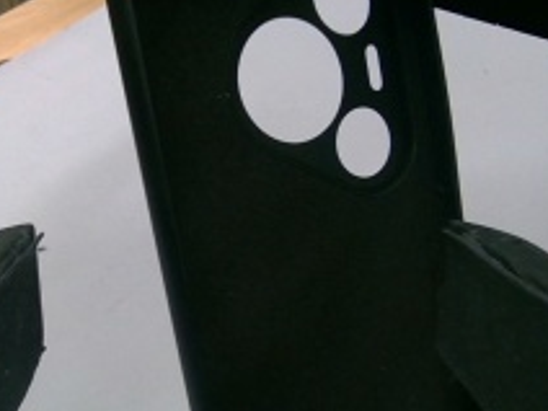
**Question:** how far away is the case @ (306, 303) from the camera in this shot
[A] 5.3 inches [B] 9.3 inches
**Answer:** [A]

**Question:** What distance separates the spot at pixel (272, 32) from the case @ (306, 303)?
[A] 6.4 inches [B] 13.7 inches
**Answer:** [B]

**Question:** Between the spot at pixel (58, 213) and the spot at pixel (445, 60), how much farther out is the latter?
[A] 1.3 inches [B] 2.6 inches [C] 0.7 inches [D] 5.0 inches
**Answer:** [D]

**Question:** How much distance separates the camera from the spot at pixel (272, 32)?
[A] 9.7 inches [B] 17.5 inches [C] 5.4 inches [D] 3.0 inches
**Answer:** [B]

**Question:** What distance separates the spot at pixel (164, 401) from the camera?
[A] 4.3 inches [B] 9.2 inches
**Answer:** [B]

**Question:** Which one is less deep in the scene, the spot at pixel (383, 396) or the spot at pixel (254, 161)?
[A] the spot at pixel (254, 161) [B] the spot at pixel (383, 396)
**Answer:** [A]

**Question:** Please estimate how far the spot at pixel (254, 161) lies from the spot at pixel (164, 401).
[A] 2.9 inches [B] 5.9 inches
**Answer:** [B]

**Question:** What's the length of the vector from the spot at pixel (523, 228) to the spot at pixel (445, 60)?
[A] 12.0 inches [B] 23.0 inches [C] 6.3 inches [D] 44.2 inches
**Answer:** [C]

